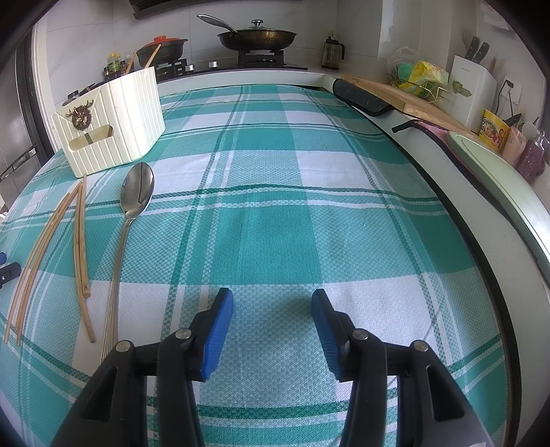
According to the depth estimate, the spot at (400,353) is 6.4 cm from the camera.
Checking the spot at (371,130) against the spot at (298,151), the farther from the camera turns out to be the spot at (371,130).
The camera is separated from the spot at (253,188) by 19.0 cm.
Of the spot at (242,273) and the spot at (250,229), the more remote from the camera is the spot at (250,229).
